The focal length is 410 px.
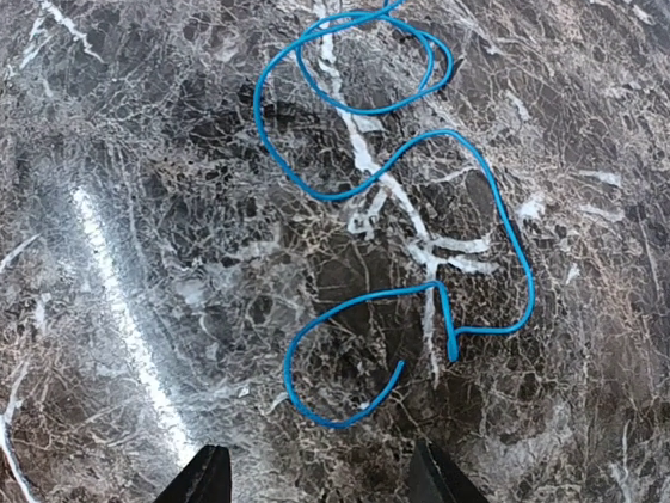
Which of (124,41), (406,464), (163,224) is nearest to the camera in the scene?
(406,464)

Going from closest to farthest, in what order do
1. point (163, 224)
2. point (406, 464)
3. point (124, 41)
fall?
1. point (406, 464)
2. point (163, 224)
3. point (124, 41)

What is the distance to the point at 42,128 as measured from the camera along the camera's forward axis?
0.172 m

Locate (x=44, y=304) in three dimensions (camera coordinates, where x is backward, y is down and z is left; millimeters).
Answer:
(-153, 23, 131)

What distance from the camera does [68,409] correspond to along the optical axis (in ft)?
0.468

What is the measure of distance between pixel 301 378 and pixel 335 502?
0.163ft

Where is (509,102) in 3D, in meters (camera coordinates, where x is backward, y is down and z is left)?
(-0.160, -0.065, -0.076)

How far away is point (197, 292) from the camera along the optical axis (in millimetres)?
150

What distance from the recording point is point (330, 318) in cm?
14.6

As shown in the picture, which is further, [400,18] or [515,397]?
[400,18]

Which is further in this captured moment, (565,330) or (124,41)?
(124,41)

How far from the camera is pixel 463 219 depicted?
0.495 feet

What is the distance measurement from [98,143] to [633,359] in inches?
10.09

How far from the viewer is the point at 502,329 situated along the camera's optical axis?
13.9 centimetres

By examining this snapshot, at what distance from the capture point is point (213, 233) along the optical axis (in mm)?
155

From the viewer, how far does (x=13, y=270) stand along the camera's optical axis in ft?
0.514

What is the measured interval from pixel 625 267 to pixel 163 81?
223 millimetres

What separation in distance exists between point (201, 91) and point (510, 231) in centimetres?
14.3

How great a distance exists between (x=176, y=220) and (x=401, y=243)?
0.293 ft

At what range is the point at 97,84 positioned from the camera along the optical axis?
6.86 inches

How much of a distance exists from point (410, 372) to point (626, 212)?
0.386 ft

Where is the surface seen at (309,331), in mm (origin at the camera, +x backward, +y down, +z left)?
(-145, 29, 9)

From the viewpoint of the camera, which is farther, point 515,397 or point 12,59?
point 12,59
